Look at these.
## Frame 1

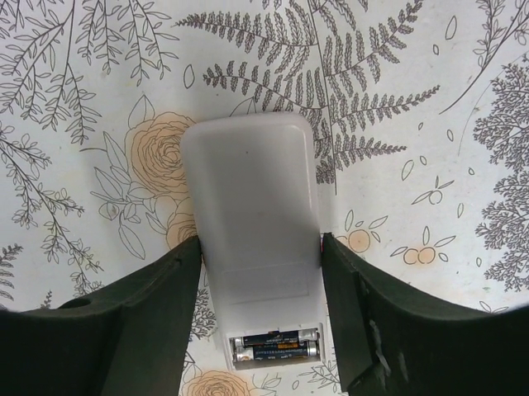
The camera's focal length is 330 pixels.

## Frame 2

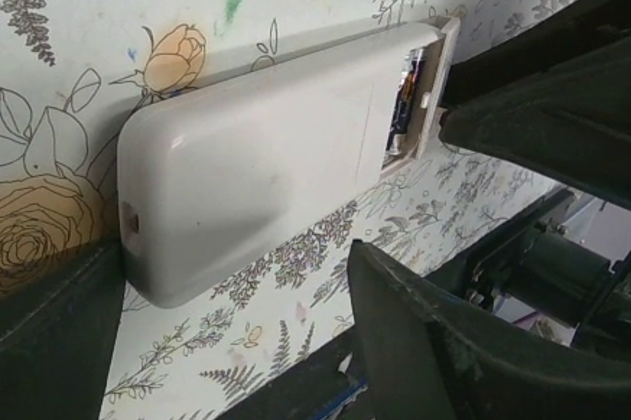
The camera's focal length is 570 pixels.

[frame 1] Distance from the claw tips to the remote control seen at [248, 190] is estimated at 3 centimetres.
